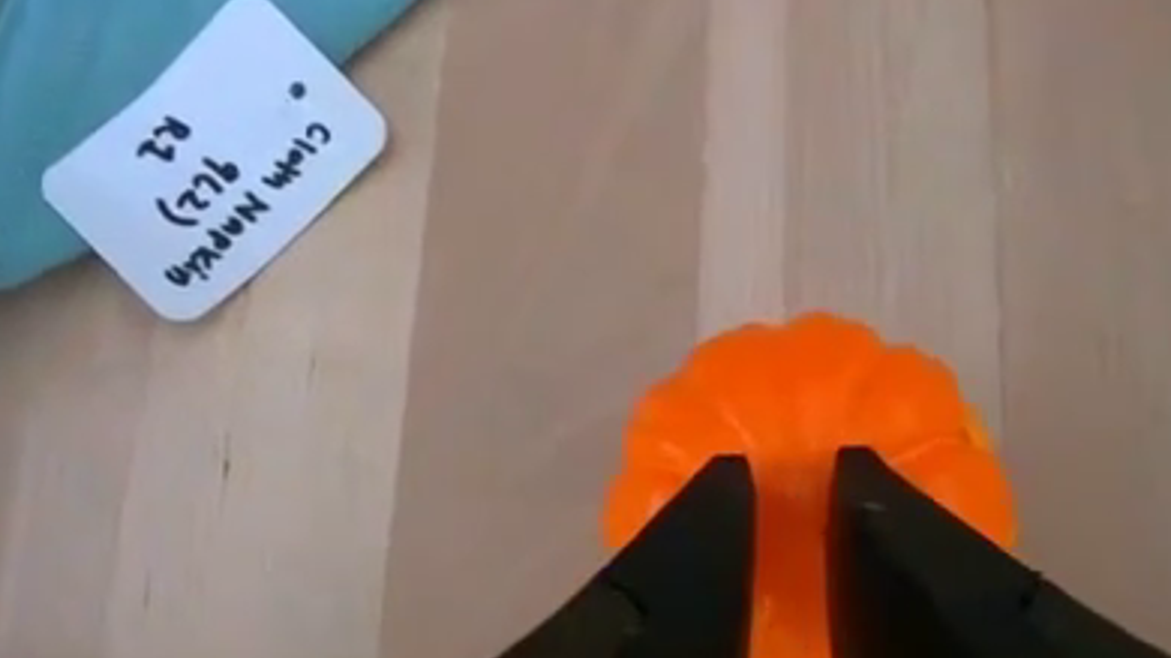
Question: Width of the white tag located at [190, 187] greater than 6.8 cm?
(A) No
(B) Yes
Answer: (A)

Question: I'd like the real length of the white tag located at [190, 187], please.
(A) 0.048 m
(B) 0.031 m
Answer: (A)

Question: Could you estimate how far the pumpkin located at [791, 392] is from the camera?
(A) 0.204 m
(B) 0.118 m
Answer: (B)

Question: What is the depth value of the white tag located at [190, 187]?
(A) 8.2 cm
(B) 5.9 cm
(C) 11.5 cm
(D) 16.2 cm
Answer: (D)

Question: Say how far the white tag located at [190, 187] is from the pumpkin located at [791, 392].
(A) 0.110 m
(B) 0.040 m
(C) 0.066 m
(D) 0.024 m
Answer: (A)

